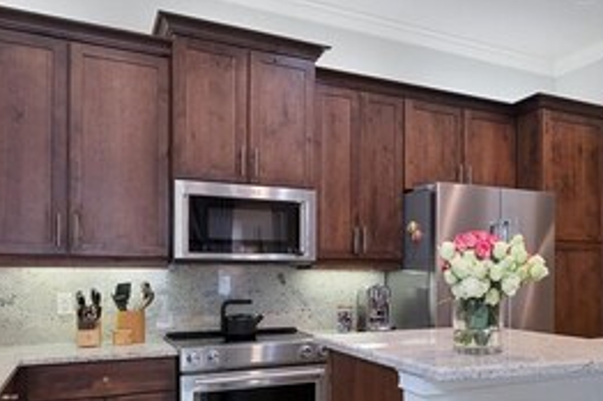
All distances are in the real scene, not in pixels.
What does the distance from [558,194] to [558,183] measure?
0.28 feet

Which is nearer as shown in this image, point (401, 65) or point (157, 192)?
point (157, 192)

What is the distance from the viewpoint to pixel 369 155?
4.16m

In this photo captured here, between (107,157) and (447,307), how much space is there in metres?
2.07

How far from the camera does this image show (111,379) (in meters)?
3.26

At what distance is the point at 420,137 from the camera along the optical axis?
427 centimetres

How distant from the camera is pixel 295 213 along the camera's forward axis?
3.81 meters

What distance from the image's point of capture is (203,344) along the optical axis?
11.3 feet

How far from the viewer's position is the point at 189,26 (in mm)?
3707

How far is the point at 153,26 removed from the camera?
162 inches

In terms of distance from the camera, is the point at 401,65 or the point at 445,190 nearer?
the point at 445,190

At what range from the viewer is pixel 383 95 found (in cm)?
424

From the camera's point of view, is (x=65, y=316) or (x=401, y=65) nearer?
(x=65, y=316)

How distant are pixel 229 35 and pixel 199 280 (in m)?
1.42

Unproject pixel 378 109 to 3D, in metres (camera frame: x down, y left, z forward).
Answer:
(-0.59, -0.55, 4.22)

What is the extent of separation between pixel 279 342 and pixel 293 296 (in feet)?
2.40

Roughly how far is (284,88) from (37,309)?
181 cm

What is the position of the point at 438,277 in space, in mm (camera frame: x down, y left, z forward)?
(484, -866, 3772)

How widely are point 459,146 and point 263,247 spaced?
63.1 inches

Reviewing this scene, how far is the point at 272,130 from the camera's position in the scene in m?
3.81

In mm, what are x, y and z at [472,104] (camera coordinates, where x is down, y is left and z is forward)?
(-691, -1252, 4403)
